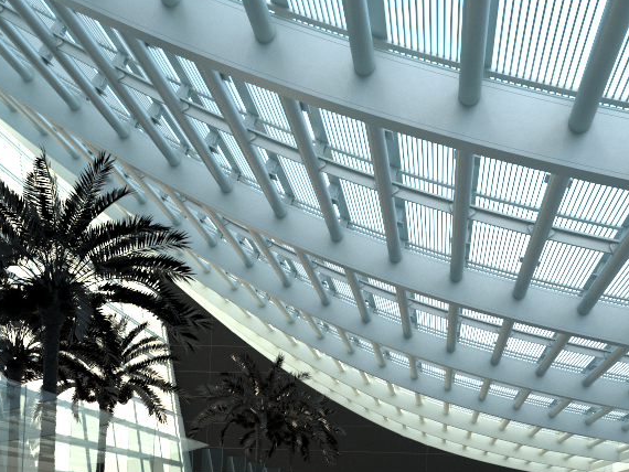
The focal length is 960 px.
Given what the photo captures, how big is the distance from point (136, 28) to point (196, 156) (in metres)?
6.70

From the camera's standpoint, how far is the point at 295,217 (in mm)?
15315

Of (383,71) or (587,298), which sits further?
(587,298)

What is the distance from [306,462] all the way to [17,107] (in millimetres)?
27157

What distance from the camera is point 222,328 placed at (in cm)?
4706

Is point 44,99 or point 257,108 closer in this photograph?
point 257,108

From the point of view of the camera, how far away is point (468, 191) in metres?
11.0

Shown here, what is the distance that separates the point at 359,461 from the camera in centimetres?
4435

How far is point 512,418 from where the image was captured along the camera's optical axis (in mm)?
25820

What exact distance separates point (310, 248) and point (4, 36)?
6.07m

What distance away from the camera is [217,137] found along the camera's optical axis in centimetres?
1440

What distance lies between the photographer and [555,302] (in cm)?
1443

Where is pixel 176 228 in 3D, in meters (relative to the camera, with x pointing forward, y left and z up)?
(22.05, 3.08, 0.14)

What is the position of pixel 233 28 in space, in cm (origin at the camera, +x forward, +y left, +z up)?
(936, 73, 179)

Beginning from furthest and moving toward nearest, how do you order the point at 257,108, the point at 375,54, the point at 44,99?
the point at 44,99 → the point at 257,108 → the point at 375,54

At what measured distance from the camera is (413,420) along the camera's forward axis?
3809 centimetres

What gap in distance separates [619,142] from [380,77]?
6.94ft

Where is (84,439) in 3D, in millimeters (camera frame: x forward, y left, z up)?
(14028, 3435, -2955)

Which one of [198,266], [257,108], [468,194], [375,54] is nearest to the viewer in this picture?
[375,54]

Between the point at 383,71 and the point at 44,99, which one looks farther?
the point at 44,99

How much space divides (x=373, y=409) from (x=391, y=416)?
76 cm

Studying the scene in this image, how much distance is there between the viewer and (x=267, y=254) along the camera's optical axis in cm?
1890

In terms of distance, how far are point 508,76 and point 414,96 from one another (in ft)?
2.69
